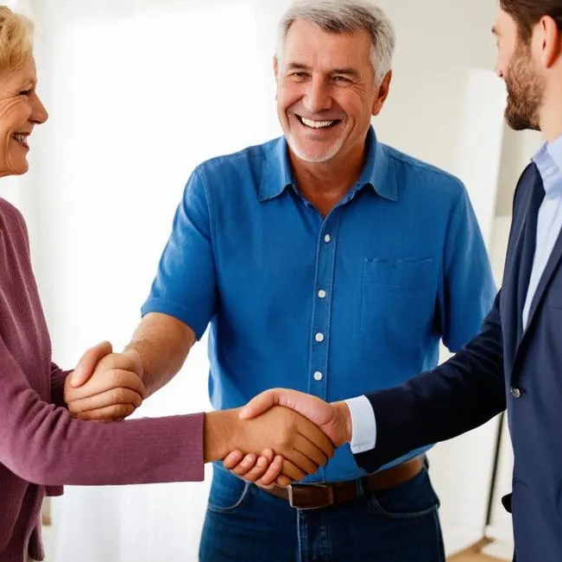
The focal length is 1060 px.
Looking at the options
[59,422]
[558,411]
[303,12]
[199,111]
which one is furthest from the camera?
[199,111]

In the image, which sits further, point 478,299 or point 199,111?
point 199,111

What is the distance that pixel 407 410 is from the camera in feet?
5.93

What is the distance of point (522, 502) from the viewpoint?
4.84 feet

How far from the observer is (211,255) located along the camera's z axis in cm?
206

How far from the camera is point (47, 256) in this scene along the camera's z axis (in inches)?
170

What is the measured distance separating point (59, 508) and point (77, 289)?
2.82 feet

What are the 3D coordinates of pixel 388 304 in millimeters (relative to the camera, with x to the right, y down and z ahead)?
(201, 44, 2003)

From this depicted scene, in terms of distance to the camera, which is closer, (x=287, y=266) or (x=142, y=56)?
(x=287, y=266)

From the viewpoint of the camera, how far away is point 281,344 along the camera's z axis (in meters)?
2.00

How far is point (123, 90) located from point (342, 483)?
7.97 ft

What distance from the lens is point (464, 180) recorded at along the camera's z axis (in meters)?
4.11

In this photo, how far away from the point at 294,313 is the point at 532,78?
2.30 feet

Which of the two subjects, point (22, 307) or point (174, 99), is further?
point (174, 99)

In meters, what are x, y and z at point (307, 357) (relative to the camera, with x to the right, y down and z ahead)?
(0.05, 0.14, 1.99)

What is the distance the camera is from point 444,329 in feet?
6.95

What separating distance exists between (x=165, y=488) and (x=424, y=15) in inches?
77.1

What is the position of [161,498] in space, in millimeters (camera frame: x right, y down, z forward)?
(-439, 795, 3868)

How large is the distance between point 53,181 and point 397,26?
4.97 feet

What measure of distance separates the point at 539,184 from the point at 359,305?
1.73ft

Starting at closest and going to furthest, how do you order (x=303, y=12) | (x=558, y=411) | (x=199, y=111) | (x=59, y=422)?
1. (x=558, y=411)
2. (x=59, y=422)
3. (x=303, y=12)
4. (x=199, y=111)

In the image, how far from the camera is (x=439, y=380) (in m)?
1.83

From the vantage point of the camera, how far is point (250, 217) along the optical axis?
80.8 inches
